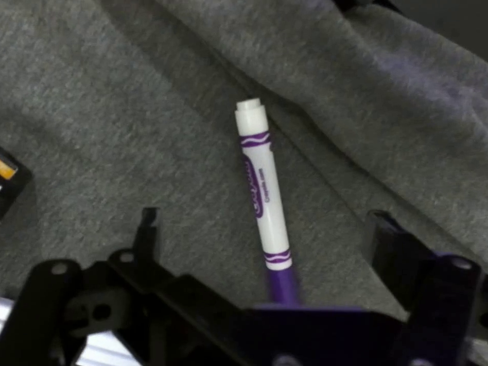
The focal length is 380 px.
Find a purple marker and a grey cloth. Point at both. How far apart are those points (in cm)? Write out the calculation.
Purple marker: at (269, 206), depth: about 20.3 cm
Grey cloth: at (98, 123), depth: about 19.7 cm
Difference in the image plane: about 10.0 cm
Depth difference = 20.3 - 19.7 = 0.6 cm
Total distance = sqrt(difference in the image plane^2 + depth difference^2) = sqrt(10.0^2 + 0.6^2) = 10.0 cm
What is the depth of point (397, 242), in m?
0.136
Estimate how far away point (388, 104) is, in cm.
17.6
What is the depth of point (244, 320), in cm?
8.1
